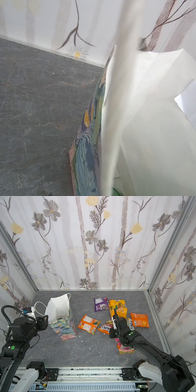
Prompt: Compute the depth of the spot at pixel (191, 48) in camera coordinates.
Response: 0.614 m

Prompt: does the spot at pixel (28, 42) exceed 0.43 m in distance from the camera
Response: yes

Prompt: Now determine: the spot at pixel (8, 47) or the spot at pixel (26, 163), which is farther from the camera?
Response: the spot at pixel (8, 47)

Prompt: Which is the more faraway one, the spot at pixel (57, 54) or the spot at pixel (49, 86)?
Response: the spot at pixel (57, 54)

Prompt: Compute the depth of the spot at pixel (54, 81) in camera coordinates.
Response: 0.491 m

Prompt: How far does the spot at pixel (49, 86) sit from the spot at pixel (191, 48)?
Response: 0.511 m

